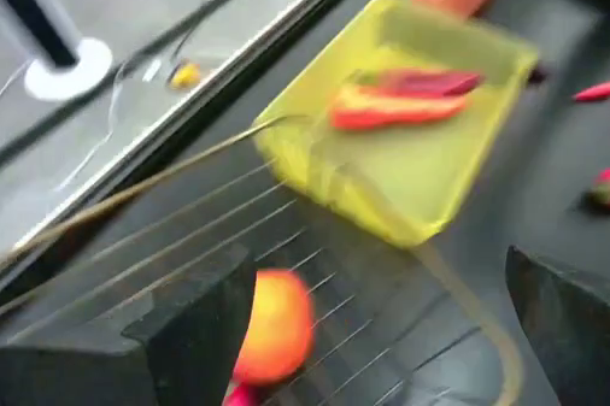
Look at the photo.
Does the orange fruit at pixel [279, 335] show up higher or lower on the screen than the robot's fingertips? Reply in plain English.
In the frame, the orange fruit at pixel [279, 335] appears lower than the robot's fingertips.
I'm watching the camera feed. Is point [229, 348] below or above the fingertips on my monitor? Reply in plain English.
Point [229, 348] appears below the fingertips in the shot.
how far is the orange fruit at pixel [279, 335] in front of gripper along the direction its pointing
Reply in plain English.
Along the gripper's pointing direction, the orange fruit at pixel [279, 335] lies ahead of the fingertips by 0.114 metres.
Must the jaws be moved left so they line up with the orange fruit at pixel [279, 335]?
Yes
